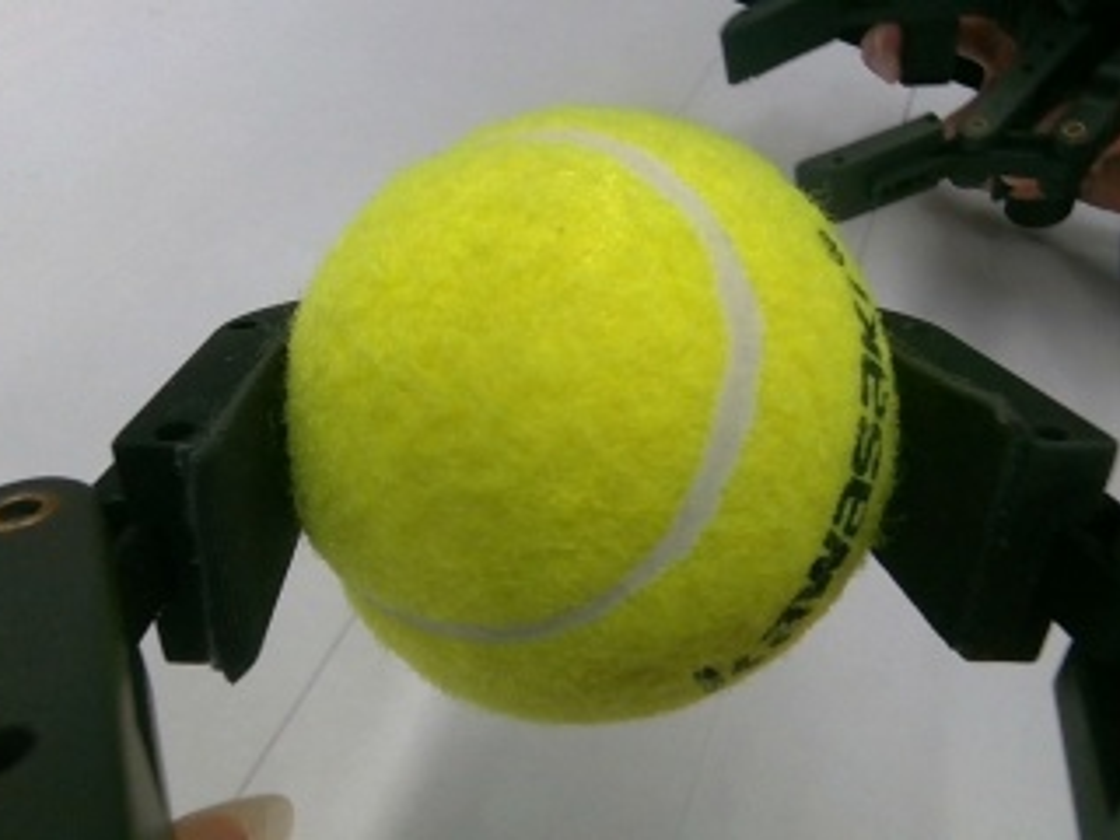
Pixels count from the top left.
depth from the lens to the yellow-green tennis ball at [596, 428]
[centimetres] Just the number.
6.8
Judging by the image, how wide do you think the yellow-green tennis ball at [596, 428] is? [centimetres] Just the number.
6.4
